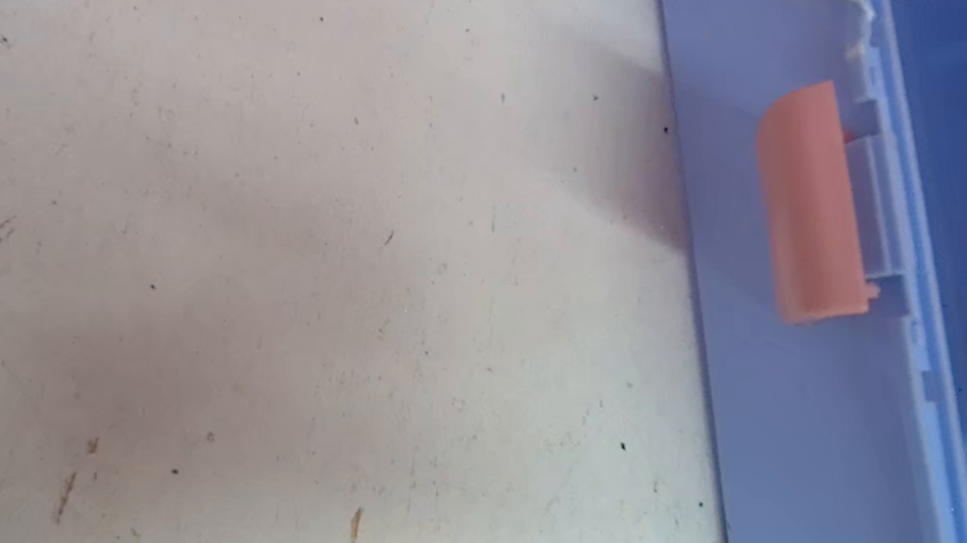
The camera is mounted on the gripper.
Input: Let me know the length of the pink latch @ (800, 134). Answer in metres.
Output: 0.047 metres
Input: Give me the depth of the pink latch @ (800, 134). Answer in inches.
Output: 6.0 inches
